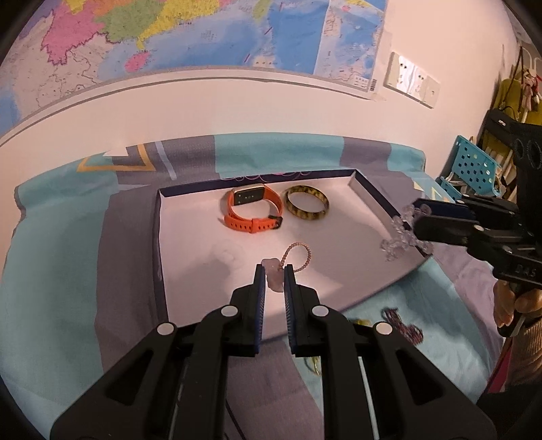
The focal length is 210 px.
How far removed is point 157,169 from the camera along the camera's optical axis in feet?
0.937

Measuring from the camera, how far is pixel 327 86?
306mm

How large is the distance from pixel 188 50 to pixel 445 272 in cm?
48.7

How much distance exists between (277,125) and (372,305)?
1.006ft

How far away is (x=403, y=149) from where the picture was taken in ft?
1.546

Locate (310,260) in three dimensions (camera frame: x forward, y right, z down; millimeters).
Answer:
(215, 40, 44)

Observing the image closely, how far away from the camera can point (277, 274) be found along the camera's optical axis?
0.127 metres

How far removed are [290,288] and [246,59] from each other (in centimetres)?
30.4

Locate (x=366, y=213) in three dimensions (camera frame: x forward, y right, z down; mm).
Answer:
(289, 139, -8)

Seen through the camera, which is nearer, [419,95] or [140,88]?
[140,88]

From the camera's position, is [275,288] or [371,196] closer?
[275,288]

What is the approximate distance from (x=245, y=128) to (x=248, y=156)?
0.160 feet

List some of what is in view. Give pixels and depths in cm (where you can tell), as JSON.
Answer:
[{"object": "shallow white tray", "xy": [190, 243], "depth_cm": 20.5}, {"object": "blue perforated basket", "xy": [474, 165]}, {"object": "orange watch band", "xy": [252, 209]}, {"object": "tortoiseshell bangle", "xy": [307, 202]}, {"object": "pink bead bracelet", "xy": [298, 254]}]

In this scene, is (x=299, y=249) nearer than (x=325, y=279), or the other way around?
(x=325, y=279)

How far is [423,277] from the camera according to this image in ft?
0.712

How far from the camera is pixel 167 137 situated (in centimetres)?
27.5

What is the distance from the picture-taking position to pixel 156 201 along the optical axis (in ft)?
0.665

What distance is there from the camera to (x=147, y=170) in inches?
10.96
